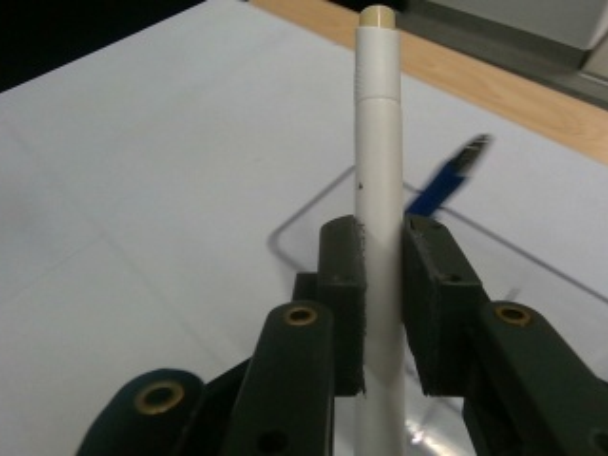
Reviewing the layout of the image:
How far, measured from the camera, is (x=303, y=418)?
5.0 cm

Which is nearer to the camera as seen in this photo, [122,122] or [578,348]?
[578,348]

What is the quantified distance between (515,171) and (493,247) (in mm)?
78

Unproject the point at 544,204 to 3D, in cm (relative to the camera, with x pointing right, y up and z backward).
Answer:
(17.6, 1.7, -28.5)

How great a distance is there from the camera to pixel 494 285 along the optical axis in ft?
0.826

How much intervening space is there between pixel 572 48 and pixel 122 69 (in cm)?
154.3

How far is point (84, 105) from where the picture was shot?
1.362 feet

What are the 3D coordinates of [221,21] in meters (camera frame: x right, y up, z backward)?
(-0.095, 0.241, -0.492)

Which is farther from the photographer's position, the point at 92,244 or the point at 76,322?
the point at 92,244

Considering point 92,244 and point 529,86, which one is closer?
point 92,244

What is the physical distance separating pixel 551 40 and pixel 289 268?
5.286 ft

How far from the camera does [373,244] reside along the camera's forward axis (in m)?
0.091

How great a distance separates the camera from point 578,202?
0.926 ft

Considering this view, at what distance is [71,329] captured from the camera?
0.268m

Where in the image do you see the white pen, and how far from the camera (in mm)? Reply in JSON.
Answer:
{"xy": [379, 190], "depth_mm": 92}

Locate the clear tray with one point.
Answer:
(605,304)

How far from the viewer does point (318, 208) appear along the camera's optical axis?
0.307 m

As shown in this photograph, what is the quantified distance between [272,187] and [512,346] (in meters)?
0.276

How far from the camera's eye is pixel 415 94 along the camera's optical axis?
37.8cm
